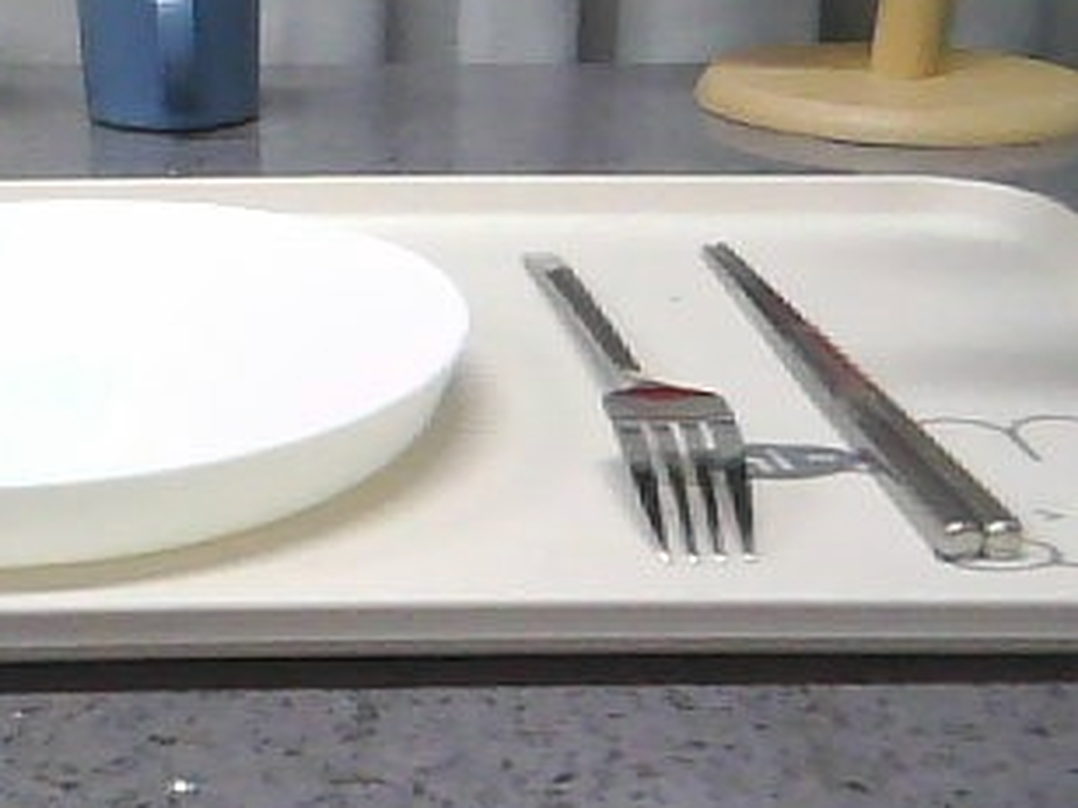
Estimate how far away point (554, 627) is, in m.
0.26
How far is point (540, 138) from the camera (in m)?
0.78
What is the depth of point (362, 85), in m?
0.78
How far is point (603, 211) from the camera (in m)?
0.50
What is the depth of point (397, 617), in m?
0.26
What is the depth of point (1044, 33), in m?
0.81
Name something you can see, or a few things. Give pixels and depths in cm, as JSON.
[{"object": "wooden mug tree stand", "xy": [901, 89], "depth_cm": 66.2}, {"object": "blue enamel mug", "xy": [169, 8], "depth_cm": 60.2}]
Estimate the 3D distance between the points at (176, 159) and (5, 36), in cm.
17.6
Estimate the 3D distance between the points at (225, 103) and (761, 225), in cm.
22.7
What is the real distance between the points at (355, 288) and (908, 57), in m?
0.35
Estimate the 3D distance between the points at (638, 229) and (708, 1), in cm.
31.2
